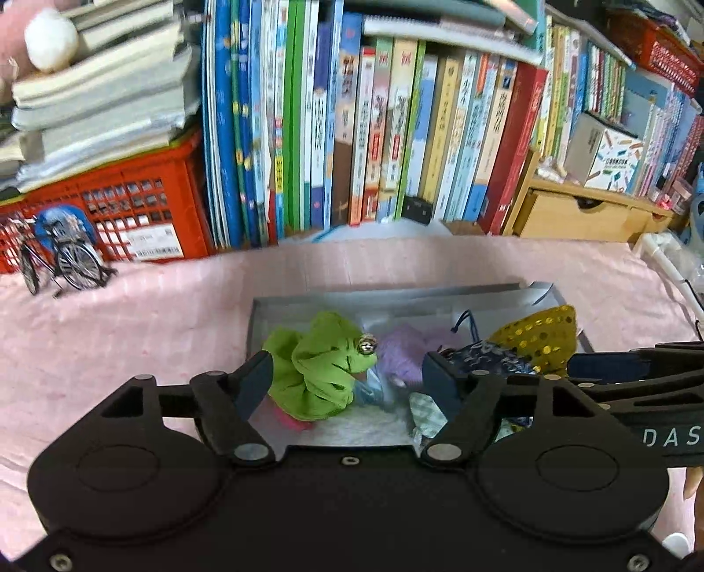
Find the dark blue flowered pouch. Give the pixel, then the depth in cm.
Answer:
[484,357], 18.7 cm

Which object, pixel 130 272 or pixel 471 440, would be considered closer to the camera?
pixel 471 440

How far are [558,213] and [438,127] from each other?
7.84 inches

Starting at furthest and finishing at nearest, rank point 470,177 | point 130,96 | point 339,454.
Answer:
point 470,177
point 130,96
point 339,454

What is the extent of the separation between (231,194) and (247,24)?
0.17m

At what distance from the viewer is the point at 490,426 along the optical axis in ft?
0.22

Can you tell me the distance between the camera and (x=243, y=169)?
29.5 cm

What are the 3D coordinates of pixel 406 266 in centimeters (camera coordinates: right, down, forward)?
(6.0, -1.2, 35.0)

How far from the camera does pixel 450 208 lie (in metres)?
0.41

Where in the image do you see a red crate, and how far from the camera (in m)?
(123, 211), 0.270 m

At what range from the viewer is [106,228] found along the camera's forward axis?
0.28 m

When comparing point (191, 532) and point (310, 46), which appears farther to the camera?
point (310, 46)

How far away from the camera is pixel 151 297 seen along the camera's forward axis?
0.28m

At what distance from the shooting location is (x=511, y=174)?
13.78 inches

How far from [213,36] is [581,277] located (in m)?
0.49

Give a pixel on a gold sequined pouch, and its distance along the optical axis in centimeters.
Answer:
(537, 339), 22.3 centimeters

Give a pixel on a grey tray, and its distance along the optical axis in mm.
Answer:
(308, 304), 272 mm

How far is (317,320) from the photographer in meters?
0.21

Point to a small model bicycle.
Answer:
[57, 260]

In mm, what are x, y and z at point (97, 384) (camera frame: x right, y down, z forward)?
(-221, 93, 213)

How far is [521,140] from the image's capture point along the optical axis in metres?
0.32

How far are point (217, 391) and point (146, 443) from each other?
31mm
